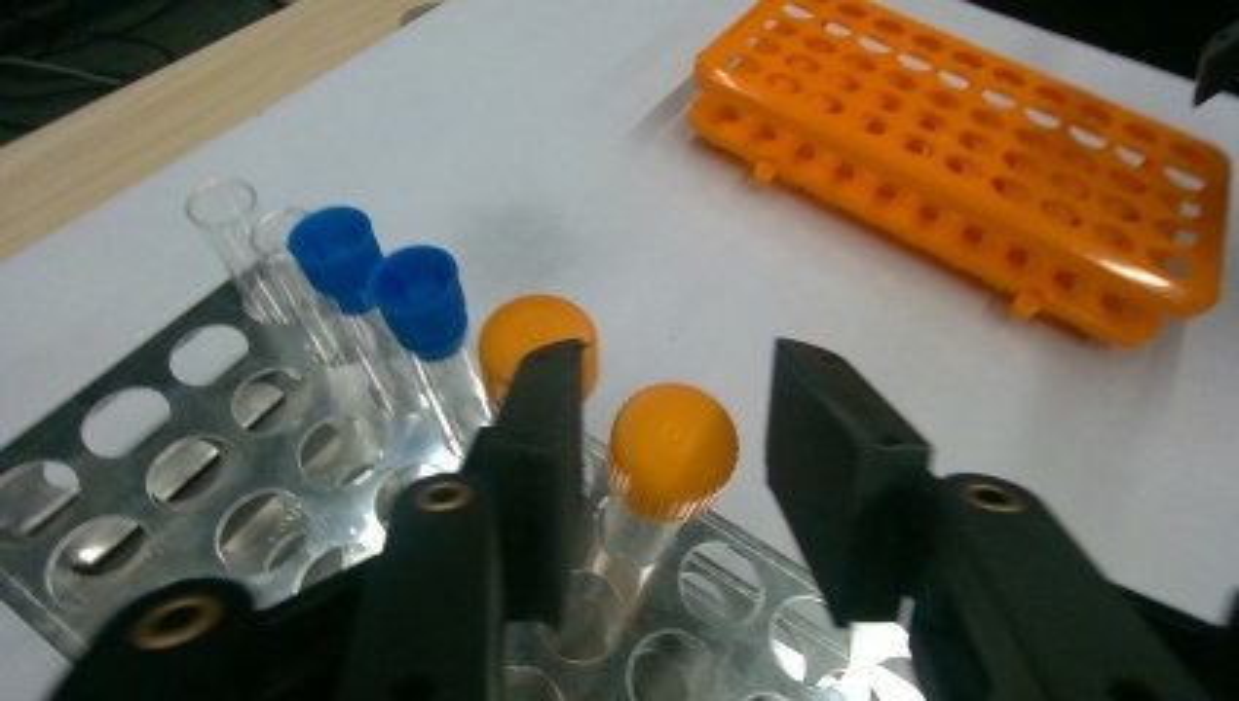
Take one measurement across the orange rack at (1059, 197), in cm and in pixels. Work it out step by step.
Real span ≈ 24.1 cm
Opposite edges: (700, 55), (1220, 273)
Span in pixels = √((1220 - 700)² + (273 - 55)²) = 564 px
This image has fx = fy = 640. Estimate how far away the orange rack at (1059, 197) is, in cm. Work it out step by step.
Depth = focal length × real span / span in pixels = 640 × 24.1 / 564 = 27.3 cm
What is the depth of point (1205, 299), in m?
0.252
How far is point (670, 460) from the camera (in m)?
0.083
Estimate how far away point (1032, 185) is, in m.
0.278
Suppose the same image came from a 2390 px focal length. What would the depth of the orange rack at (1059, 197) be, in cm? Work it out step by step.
Depth = focal length × real span / span in pixels = 2390 × 24.1 / 564 = 102.1 cm
